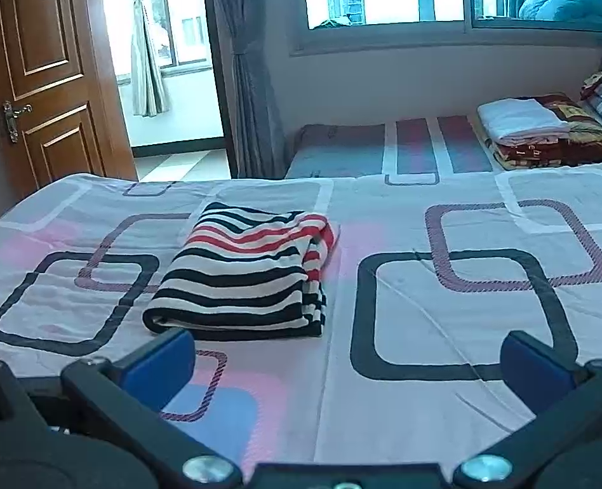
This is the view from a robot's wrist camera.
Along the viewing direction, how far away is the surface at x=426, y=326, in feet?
Close to 1.7 feet.
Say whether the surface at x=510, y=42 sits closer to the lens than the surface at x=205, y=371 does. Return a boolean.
False
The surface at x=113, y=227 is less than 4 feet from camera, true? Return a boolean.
True
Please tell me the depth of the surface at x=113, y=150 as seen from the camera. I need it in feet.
Looks like 8.5 feet.
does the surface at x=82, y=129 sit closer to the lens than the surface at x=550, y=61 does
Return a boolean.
False
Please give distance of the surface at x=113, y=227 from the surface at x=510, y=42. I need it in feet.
About 6.6 feet, straight-line.
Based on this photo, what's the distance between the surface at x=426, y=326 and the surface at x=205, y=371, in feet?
roughly 0.8 feet
